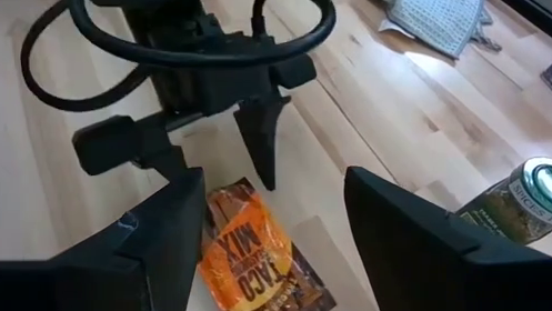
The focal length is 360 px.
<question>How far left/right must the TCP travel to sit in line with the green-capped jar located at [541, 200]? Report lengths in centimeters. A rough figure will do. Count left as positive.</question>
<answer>-17</answer>
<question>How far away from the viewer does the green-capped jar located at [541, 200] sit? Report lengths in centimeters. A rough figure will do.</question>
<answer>22</answer>
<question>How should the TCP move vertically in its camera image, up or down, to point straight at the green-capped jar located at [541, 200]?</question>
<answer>down</answer>
